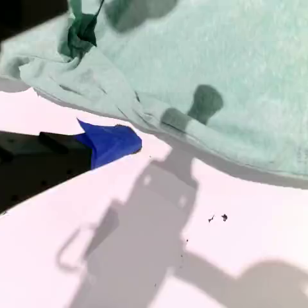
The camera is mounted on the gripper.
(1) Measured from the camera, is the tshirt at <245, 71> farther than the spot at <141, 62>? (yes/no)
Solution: no
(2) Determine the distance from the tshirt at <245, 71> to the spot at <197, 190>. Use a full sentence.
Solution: The tshirt at <245, 71> and the spot at <197, 190> sit about 73 mm from each other.
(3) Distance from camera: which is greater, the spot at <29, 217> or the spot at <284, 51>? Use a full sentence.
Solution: Between the spot at <29, 217> and the spot at <284, 51>, the more distant from the lens is the spot at <29, 217>.
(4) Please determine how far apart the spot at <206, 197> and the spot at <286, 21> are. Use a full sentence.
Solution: The actual distance between the spot at <206, 197> and the spot at <286, 21> is close to 105 mm.
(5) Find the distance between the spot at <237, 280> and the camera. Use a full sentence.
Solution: In this image, the depth of the spot at <237, 280> is roughly 128 mm.
